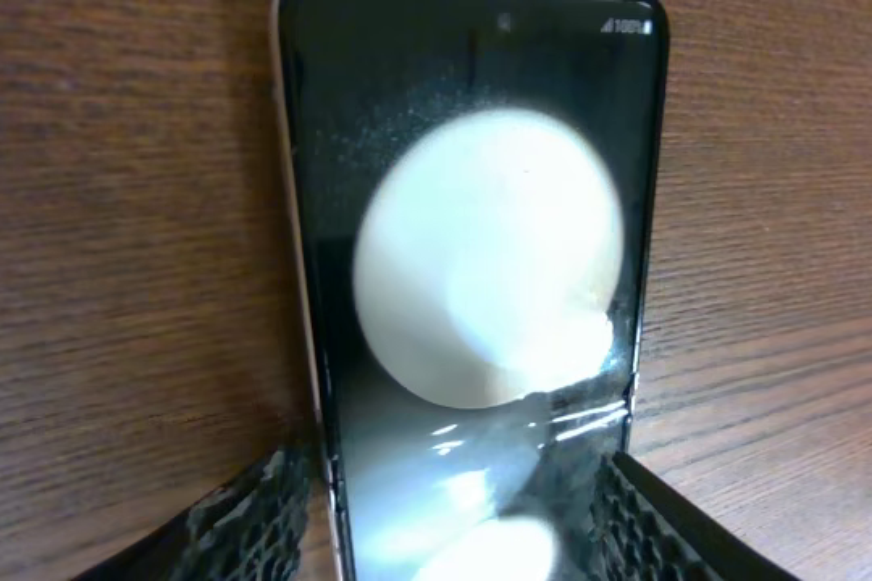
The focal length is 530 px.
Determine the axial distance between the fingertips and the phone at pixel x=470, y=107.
about 1.5 cm

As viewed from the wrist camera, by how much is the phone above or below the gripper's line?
up: 6.2 cm

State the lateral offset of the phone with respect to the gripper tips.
right: 0.3 cm

